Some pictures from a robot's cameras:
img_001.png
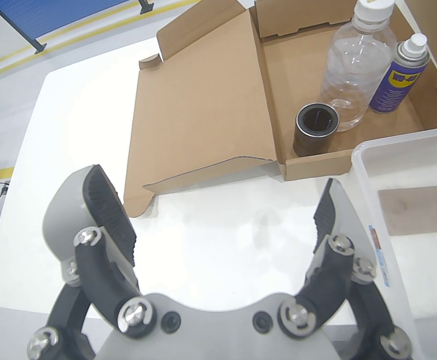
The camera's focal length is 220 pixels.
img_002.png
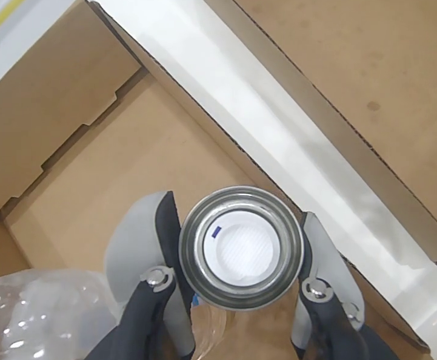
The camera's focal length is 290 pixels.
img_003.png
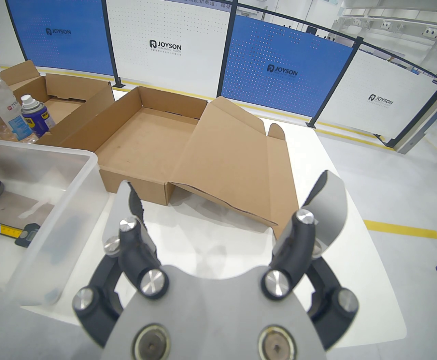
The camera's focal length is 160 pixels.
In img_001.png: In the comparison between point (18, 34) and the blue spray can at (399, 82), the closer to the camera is the blue spray can at (399, 82).
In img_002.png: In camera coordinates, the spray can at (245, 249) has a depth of 10 centimetres.
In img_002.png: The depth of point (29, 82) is 23 centimetres.
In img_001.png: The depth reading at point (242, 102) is 32 centimetres.
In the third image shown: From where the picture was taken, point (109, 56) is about 213 centimetres away.
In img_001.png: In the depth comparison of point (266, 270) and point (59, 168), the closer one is point (266, 270).
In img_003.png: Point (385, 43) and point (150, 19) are 328 centimetres apart.
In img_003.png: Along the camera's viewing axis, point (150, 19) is 180 centimetres out.
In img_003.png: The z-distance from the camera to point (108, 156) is 36 centimetres.
